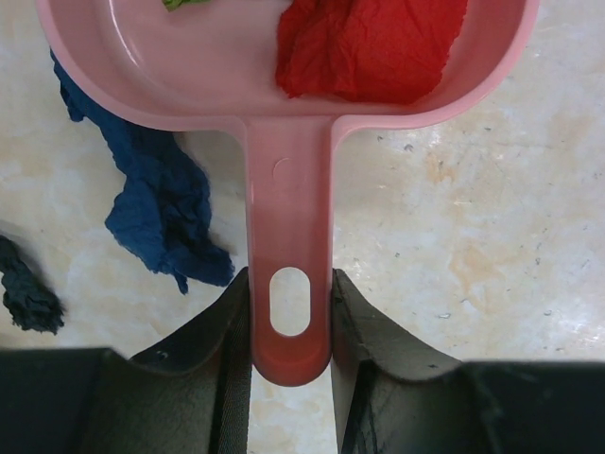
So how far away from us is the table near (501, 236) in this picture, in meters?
Estimated at 0.176 m.
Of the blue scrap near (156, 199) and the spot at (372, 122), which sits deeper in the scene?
The blue scrap near (156, 199) lies farther out.
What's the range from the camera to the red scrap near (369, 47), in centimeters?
I'd estimate 12.5 cm.
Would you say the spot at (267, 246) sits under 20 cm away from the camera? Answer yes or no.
Yes.
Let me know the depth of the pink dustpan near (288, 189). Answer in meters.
Depth: 0.125 m.
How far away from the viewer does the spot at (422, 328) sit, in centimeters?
It's roughly 19.7 cm from the lens.
